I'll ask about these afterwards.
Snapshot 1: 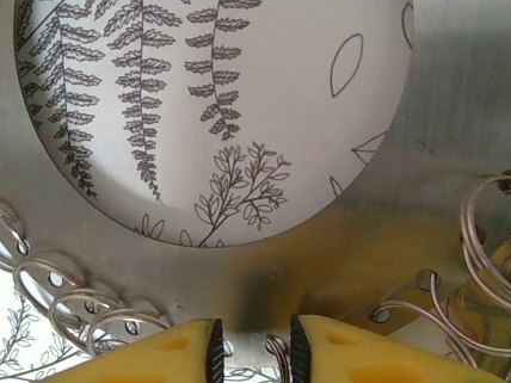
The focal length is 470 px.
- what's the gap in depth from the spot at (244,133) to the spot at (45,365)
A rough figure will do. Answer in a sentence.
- I'd say 30 mm.
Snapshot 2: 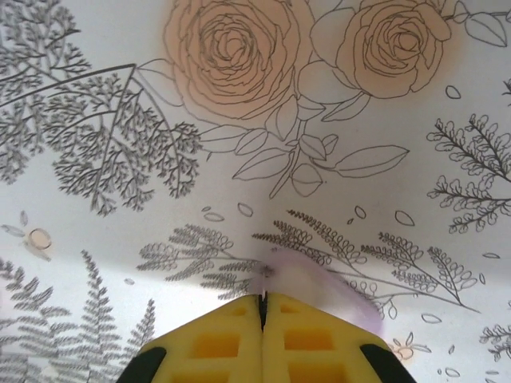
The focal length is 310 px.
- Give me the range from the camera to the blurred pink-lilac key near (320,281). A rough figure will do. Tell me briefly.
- 101 mm from the camera.
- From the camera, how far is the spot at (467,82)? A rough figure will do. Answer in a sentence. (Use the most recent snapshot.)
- It's roughly 81 mm from the lens.
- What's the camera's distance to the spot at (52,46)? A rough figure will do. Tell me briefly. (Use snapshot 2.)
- Roughly 88 mm.
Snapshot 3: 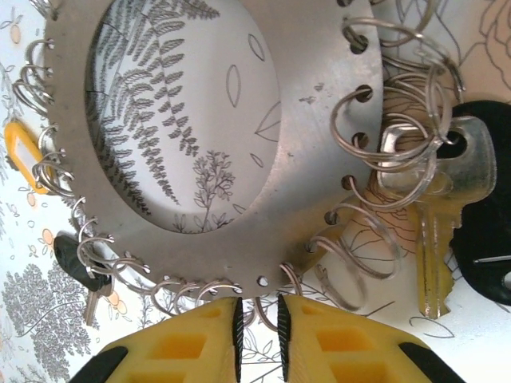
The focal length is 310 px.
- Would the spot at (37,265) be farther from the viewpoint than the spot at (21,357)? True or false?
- false
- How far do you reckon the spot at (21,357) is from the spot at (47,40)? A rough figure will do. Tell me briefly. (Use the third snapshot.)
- Around 256 mm, point to point.
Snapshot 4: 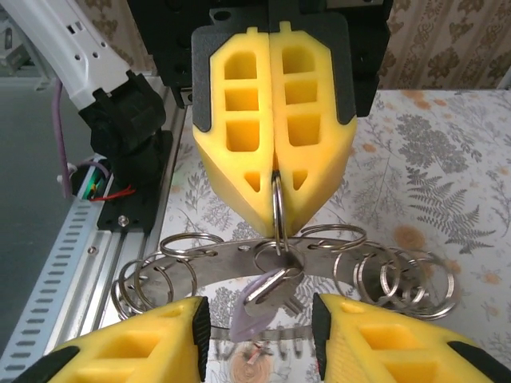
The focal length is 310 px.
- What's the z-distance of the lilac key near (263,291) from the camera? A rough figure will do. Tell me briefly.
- Depth: 109 mm.
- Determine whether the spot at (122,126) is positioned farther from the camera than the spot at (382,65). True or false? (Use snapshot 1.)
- true
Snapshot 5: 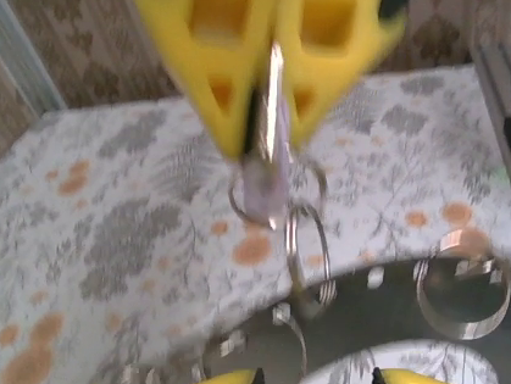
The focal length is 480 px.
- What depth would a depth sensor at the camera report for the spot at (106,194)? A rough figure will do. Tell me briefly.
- About 615 mm from the camera.
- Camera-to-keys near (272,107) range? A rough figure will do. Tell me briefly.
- Close to 89 mm.
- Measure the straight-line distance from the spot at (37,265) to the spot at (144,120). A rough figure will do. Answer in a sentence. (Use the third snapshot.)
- It comes to 147 mm.
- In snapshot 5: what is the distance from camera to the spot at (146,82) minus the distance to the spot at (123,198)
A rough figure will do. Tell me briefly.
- 253 mm.
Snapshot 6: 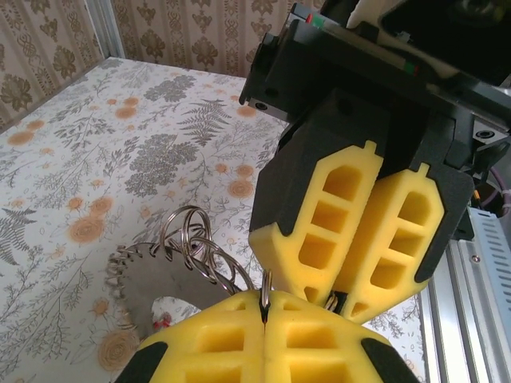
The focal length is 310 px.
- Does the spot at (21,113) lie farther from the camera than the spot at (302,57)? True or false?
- true
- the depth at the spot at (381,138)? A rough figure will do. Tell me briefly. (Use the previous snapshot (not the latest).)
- Depth: 562 mm.
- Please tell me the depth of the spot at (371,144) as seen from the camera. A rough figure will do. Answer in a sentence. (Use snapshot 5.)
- It's 558 mm away.
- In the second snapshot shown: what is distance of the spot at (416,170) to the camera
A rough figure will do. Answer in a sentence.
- It's 88 mm away.
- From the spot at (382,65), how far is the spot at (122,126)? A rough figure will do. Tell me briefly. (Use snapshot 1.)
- roughly 59 mm
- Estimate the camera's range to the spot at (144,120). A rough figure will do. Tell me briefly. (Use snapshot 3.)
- Roughly 121 mm.
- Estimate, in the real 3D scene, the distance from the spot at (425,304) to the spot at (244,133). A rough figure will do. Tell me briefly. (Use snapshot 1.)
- approx 49 mm
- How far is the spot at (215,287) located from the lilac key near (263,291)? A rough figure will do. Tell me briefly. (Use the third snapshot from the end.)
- About 261 mm apart.
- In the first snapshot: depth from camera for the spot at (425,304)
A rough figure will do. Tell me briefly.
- Approximately 91 mm.
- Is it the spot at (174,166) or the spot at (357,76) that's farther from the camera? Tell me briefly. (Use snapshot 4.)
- Probably the spot at (174,166).
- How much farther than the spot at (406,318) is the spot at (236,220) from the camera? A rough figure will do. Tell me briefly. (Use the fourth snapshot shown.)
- 344 mm more distance.
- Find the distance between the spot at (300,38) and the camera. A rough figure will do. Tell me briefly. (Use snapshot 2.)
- Maybe 82 mm.
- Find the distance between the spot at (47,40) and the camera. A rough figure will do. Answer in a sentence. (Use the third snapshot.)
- Its depth is about 132 mm.
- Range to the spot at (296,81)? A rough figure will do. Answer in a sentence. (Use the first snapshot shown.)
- The spot at (296,81) sits about 92 mm away.
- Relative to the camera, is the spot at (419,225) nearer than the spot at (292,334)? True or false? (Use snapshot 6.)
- false
